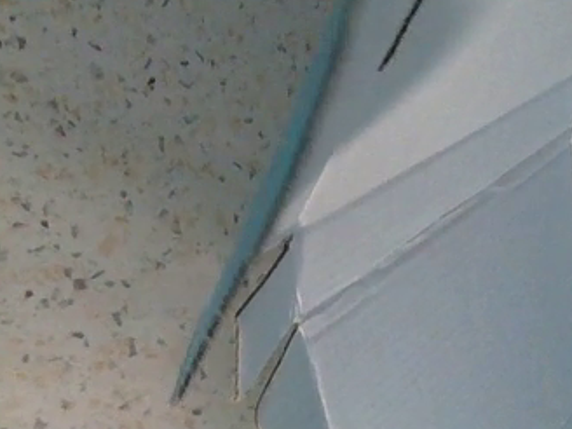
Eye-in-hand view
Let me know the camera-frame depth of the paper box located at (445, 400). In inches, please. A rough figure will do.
10 inches.
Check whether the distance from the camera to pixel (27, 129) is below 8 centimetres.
No
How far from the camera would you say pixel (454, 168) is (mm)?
Roughly 247 millimetres.
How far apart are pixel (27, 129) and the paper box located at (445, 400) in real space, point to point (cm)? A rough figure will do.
Best guess: 18 centimetres.
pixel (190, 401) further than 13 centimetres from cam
Yes
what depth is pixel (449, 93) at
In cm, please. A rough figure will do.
It's about 24 centimetres away.
